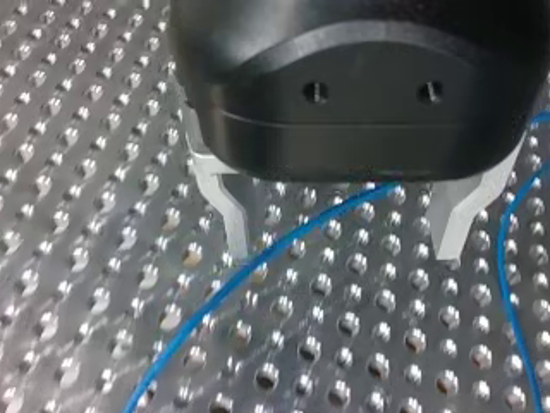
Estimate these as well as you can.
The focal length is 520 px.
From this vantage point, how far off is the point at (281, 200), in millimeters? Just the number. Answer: 243
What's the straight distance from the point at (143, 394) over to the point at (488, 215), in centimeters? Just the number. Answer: 17.6
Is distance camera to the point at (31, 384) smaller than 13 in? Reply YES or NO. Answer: YES
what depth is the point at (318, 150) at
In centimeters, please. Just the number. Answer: 9.3
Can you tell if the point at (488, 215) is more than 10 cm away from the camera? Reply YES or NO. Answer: YES
